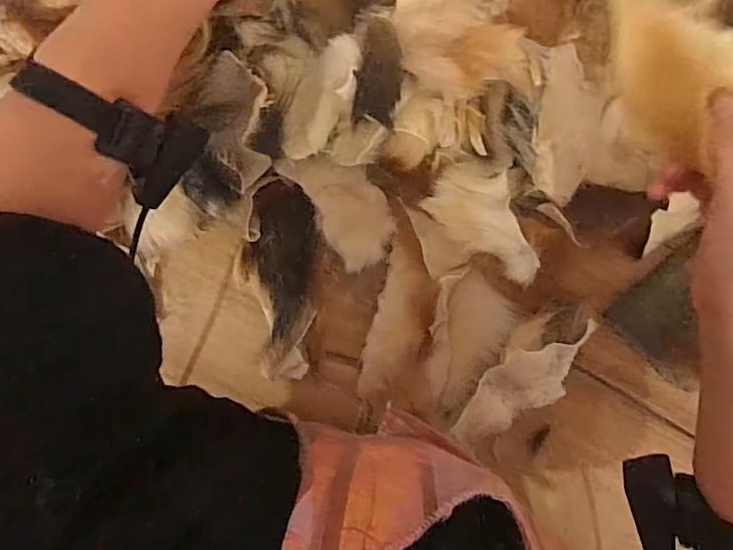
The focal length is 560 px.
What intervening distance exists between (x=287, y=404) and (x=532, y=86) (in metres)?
0.338

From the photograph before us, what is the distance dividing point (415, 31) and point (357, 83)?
0.061 metres

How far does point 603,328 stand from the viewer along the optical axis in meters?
0.488

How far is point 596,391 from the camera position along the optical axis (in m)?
0.494

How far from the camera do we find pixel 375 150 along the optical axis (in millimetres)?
434

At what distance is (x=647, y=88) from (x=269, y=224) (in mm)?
303

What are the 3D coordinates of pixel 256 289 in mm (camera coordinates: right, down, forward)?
(-97, 13, 497)

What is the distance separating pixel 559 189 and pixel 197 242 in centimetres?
31.3

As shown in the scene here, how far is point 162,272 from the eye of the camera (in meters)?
0.505

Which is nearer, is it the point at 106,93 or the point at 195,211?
the point at 106,93

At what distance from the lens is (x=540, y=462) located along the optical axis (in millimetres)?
497

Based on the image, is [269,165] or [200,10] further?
[269,165]

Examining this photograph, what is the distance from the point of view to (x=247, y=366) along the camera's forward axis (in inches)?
20.10

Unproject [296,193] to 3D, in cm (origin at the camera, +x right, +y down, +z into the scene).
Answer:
(-6.0, -6.9, 48.0)

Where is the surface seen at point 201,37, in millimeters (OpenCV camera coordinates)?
(-133, -191, 453)

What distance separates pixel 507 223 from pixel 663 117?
0.507 feet

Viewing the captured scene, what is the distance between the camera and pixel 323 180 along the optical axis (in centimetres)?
46.4

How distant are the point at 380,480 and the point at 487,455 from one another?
19.2 centimetres

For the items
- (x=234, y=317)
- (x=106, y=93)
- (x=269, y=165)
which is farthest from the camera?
(x=234, y=317)

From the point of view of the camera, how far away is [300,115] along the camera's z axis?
0.444 m

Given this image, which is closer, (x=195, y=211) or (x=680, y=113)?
(x=680, y=113)

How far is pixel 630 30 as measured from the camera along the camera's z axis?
316 millimetres

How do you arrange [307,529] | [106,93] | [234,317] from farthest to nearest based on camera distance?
[234,317]
[106,93]
[307,529]
